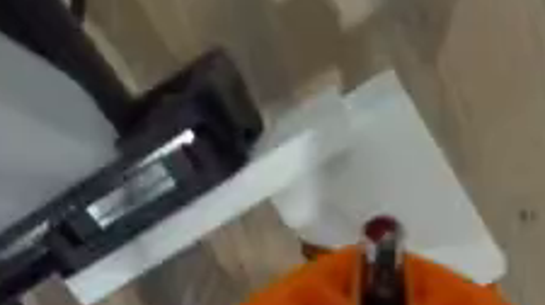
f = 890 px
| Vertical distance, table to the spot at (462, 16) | 0.0 cm |
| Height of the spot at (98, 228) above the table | 19.5 cm |
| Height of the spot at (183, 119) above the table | 18.9 cm |
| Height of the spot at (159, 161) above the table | 19.2 cm |
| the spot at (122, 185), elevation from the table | 19.4 cm |
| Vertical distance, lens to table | 36.8 cm |
